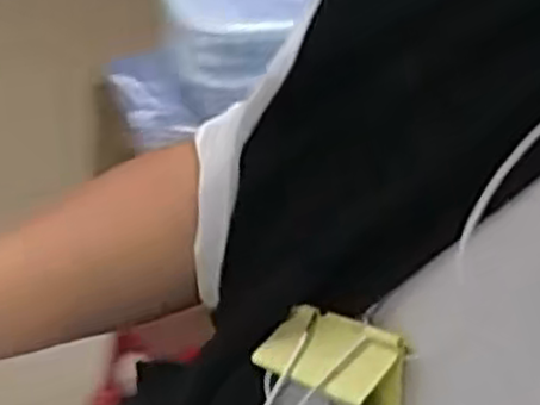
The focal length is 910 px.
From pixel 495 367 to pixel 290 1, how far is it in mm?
1016

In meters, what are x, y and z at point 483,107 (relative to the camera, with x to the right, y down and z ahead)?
(0.067, -0.030, 0.297)

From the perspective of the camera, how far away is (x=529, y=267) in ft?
0.87

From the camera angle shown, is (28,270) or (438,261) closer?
(438,261)

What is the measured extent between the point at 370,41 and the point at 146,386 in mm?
206

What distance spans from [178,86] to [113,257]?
738mm

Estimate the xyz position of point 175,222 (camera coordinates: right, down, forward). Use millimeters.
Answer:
(-55, 12, 535)

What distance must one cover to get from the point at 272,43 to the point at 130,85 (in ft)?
0.66

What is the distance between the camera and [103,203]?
1.700 ft

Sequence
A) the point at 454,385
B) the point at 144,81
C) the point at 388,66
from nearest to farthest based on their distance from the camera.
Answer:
the point at 454,385
the point at 388,66
the point at 144,81

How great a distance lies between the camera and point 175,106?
4.119 ft

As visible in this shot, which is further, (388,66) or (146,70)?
(146,70)

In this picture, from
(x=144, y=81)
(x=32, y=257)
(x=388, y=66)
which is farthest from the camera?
(x=144, y=81)

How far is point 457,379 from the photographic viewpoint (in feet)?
0.90

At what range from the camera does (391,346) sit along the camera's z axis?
283 mm

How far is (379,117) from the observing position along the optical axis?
30.9 cm

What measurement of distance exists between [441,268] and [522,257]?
0.03 metres

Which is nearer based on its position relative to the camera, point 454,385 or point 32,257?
point 454,385

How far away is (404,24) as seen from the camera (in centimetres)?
30.0

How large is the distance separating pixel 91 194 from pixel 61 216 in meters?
0.02

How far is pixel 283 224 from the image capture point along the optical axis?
34.9 cm

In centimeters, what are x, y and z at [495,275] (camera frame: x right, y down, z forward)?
(6.4, 2.1, 26.9)

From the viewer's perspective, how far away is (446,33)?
0.29 metres
